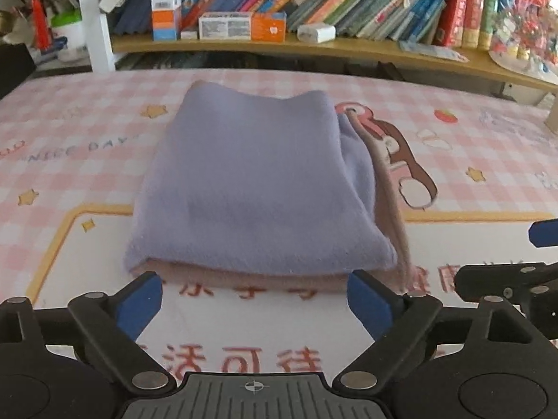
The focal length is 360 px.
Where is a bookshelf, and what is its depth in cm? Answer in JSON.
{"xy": [302, 47], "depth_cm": 53.9}
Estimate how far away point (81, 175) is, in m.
0.34
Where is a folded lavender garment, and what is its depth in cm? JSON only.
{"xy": [259, 185], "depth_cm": 24.4}
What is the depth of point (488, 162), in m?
0.36
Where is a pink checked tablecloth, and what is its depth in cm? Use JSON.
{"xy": [16, 166], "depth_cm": 35.4}
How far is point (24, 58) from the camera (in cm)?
57.5
